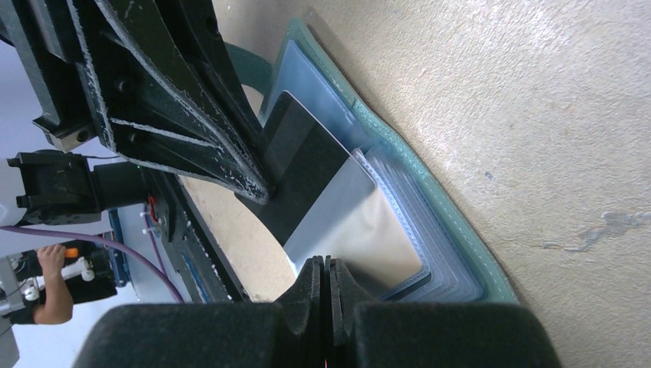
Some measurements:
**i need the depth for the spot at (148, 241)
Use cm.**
About 60 centimeters.

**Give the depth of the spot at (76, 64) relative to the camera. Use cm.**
Around 13 centimeters.

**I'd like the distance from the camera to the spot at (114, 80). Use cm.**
14 centimeters.

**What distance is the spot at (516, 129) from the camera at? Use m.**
Estimated at 0.10 meters.

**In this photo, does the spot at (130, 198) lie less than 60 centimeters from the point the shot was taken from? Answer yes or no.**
Yes.

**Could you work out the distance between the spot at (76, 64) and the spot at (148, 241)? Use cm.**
That's roughly 54 centimeters.

